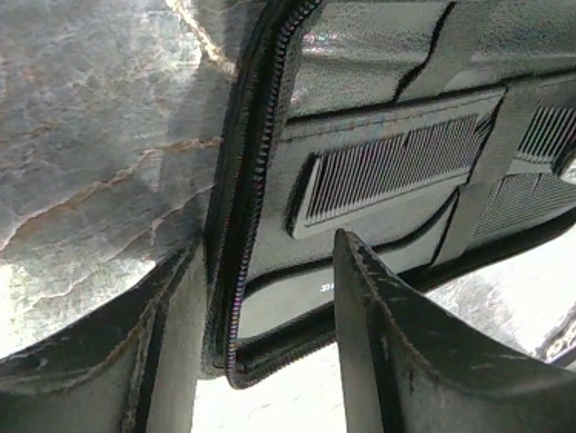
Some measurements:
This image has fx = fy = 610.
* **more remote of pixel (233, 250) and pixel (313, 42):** pixel (233, 250)
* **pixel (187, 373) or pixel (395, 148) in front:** pixel (187, 373)
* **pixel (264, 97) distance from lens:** 12.1cm
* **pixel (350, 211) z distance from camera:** 17.0cm
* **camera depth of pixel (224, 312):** 15.8cm
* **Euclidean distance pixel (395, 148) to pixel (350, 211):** 2.1cm
